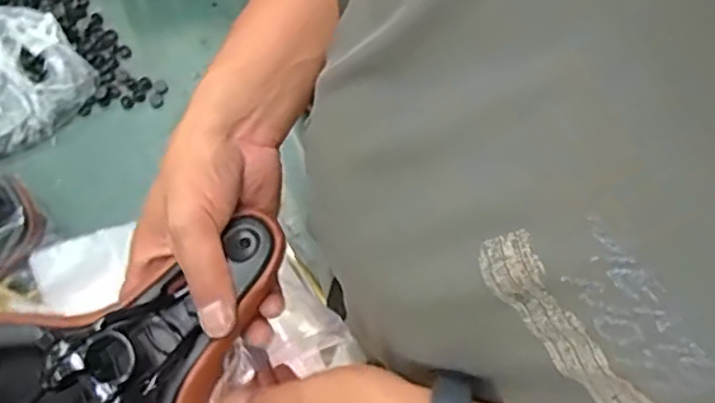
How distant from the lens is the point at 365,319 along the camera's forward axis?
16.57 inches

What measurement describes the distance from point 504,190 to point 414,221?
6.8 cm

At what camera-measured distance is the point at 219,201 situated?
0.408 m

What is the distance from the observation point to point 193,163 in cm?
40.3

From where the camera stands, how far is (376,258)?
37.1 cm

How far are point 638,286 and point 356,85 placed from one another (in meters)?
0.158

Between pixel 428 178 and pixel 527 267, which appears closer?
pixel 527 267

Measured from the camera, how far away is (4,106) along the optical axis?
834mm

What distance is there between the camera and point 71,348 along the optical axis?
356 millimetres

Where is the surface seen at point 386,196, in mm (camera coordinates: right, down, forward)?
(14, -3, 341)

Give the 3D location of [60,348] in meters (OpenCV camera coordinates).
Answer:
(-0.152, 0.075, 0.359)

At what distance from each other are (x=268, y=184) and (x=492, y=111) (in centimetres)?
22.0

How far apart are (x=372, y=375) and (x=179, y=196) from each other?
0.479ft

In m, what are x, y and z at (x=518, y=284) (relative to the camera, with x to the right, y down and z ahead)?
(0.061, 0.031, 0.277)

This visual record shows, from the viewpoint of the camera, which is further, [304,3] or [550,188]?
[304,3]

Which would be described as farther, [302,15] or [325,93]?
[302,15]

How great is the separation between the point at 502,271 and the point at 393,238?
76 mm

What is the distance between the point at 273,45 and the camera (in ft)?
1.425

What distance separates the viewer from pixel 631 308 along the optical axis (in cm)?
24.1

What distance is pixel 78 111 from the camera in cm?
84.1

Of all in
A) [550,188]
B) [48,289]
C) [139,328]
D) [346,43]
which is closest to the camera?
[550,188]

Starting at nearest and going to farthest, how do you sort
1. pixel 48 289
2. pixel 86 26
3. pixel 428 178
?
pixel 428 178, pixel 48 289, pixel 86 26

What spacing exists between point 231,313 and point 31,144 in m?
0.541
